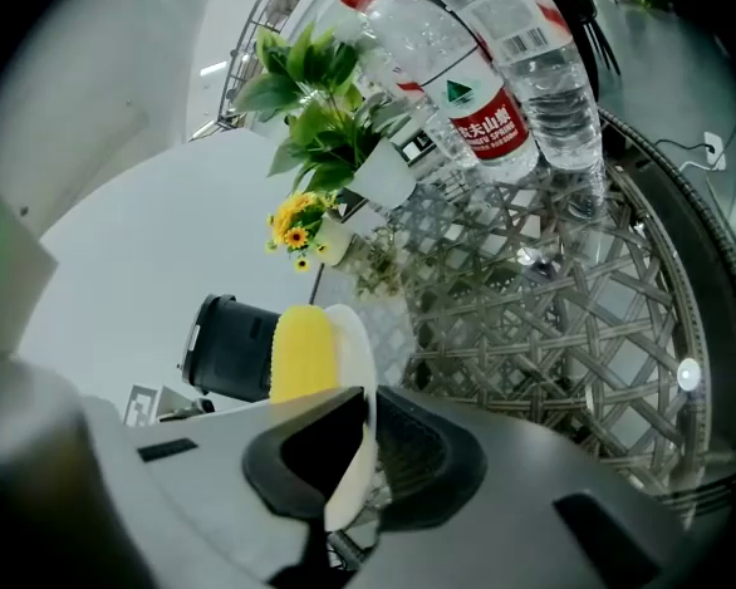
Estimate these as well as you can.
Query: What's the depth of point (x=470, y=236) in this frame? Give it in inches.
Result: 7.5 inches
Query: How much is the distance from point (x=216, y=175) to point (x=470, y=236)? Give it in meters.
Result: 2.683 meters
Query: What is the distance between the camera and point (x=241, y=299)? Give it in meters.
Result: 1.529 meters
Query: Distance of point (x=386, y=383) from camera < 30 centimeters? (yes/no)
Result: Yes
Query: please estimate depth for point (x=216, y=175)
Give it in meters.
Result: 1.641 meters
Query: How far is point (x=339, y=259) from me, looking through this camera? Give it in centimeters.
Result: 42.9 centimeters
